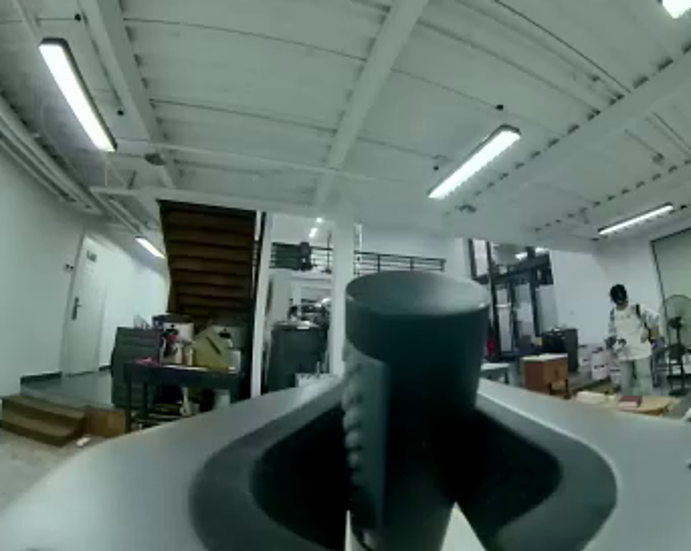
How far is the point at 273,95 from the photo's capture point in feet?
6.548

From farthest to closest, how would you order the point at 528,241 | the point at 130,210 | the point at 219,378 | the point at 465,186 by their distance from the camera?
1. the point at 528,241
2. the point at 130,210
3. the point at 465,186
4. the point at 219,378

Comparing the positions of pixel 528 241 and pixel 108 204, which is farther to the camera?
pixel 528 241

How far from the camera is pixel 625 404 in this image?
1.846m

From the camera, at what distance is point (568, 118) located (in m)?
1.850

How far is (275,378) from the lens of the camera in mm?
3341

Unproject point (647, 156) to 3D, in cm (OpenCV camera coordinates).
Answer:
(313.6, -116.7, 210.2)

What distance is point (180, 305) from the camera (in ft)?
15.788

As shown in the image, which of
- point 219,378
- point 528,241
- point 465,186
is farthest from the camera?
point 528,241

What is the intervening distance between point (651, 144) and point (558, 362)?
126.88 inches

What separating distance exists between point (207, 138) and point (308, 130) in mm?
970

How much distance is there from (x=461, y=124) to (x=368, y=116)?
2.508 ft

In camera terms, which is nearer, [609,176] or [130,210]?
[609,176]

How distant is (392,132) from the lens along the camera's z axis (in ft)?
7.659

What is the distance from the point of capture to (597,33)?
108.4 cm

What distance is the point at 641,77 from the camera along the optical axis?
126.4cm

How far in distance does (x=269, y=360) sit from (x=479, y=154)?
304.2 cm

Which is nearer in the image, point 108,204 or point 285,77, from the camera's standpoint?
point 285,77

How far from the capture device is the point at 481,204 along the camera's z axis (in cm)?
329.9

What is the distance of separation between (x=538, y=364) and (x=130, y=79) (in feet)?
17.803

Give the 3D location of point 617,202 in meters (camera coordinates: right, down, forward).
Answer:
(3.720, -0.909, 3.130)

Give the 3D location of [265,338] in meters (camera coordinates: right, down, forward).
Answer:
(-0.976, 0.770, 3.735)

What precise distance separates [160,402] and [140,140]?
2.537m
